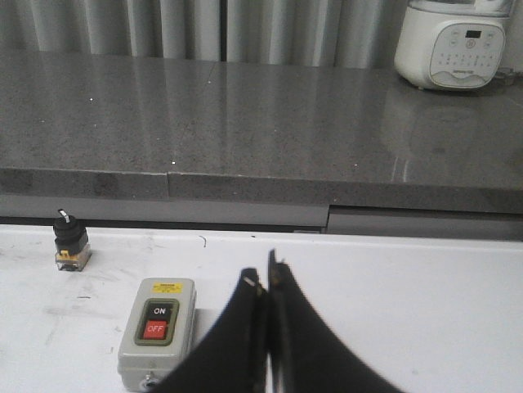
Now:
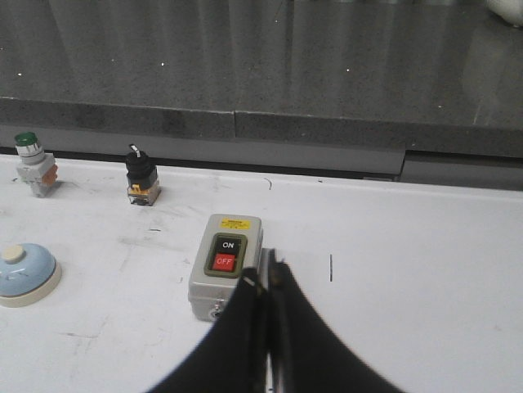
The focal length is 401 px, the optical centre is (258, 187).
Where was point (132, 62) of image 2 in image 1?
[64, 123]
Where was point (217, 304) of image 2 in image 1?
[148, 374]
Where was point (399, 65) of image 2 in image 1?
[321, 125]
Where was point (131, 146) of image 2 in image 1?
[60, 211]
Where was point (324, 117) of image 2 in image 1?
[253, 177]
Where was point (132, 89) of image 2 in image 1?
[63, 152]
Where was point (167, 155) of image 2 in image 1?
[99, 217]
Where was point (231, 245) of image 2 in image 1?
[163, 310]
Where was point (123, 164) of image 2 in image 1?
[52, 229]
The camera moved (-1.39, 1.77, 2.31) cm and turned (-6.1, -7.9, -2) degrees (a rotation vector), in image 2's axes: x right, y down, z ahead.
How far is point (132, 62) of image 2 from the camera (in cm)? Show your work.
Same point in image 1: (64, 123)
Lens distortion: small
With the camera's turn undone = (64, 123) rotated by (6.1, 7.9, 2) degrees = (128, 77)
Shift in y = 77 − 62 = 15 px
Pixels from centre = 77 − 187 = -110 px
Depth = (focal length × move down − pixels from centre × move ahead) ÷ shift = (401 × 1.77 − (-110) × 2.31) ÷ 15 = (709.77 − (-254.1)) ÷ 15 = 963.87 ÷ 15 = 64.3 cm
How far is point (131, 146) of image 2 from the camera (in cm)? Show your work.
Same point in image 1: (60, 211)
Lens distortion: small
With the camera's turn undone = (60, 211) rotated by (6.1, 7.9, 2) degrees = (125, 162)
Shift in y = 162 − 146 = 16 px
Pixels from centre = 162 − 187 = -25 px
Depth = (focal length × move down − pixels from centre × move ahead) ÷ shift = (401 × 1.77 − (-25) × 2.31) ÷ 16 = (709.77 − (-57.75)) ÷ 16 = 767.52 ÷ 16 = 48.0 cm
